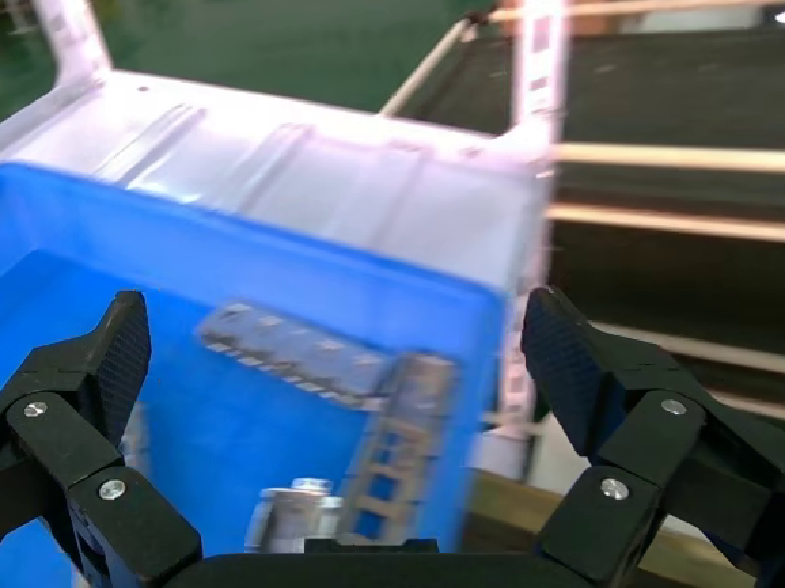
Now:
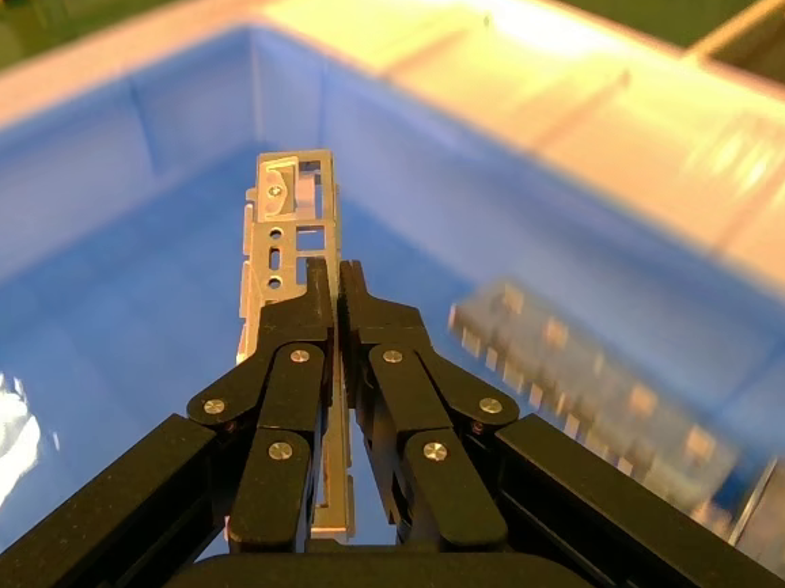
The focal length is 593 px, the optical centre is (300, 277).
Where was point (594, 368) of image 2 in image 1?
[297, 339]
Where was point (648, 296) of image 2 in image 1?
[307, 281]
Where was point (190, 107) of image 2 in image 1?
out of view
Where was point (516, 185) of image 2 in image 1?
[211, 234]
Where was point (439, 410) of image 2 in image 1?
on the gripper
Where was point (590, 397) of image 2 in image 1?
[295, 357]
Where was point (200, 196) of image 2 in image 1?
out of view
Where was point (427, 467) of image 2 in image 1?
on the gripper
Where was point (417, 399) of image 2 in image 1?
on the gripper
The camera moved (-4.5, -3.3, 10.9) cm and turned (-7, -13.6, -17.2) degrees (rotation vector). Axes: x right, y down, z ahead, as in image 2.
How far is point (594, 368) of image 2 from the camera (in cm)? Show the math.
Match in image 1: (297, 339)
Lens distortion: small
Without the rotation = (297, 339) rotated by (7, 13.6, 17.2) degrees = (430, 285)
Parallax in x = 430 - 594 = -164 px
Pixels from centre = 430 - 300 = 130 px
Depth = (focal length · move right - pixels from centre · move ahead) / parallax = (593 · (-4.5) - 130 · 10.9) / (-164) = (-2668.5 - 1417) / (-164) = -4085.5 / (-164) = 24.9 cm
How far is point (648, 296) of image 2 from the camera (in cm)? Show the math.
Match in image 1: (307, 281)
Lens distortion: small
Without the rotation = (307, 281) rotated by (7, 13.6, 17.2) degrees = (459, 232)
Parallax in x = 459 - 648 = -189 px
Pixels from centre = 459 - 300 = 159 px
Depth = (focal length · move right - pixels from centre · move ahead) / parallax = (593 · (-4.5) - 159 · 10.9) / (-189) = (-2668.5 - 1733.1) / (-189) = -4401.6 / (-189) = 23.3 cm
